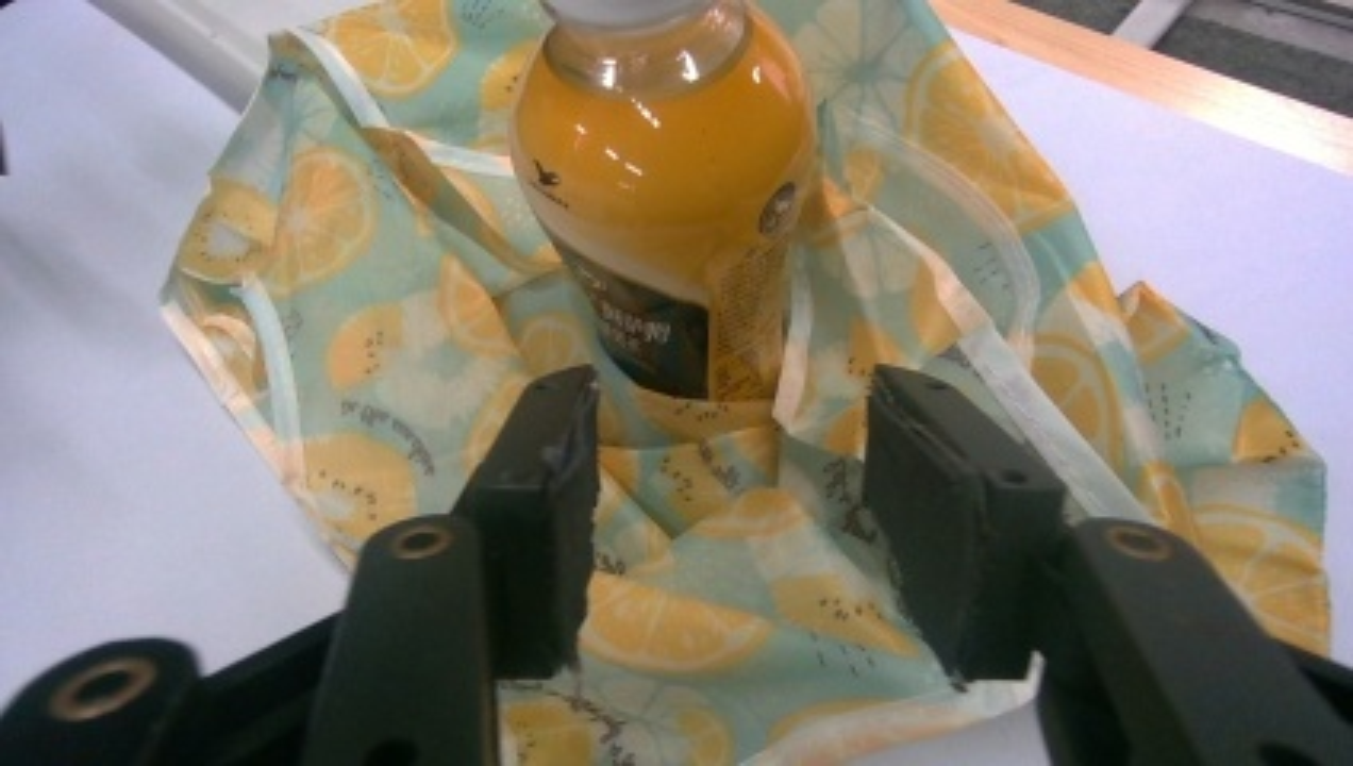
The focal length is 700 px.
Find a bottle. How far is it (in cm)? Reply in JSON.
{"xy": [668, 177], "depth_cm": 12.1}
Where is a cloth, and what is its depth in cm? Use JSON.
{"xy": [400, 368], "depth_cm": 21.1}
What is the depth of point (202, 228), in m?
0.252
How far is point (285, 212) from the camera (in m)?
0.230
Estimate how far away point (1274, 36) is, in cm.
119.8
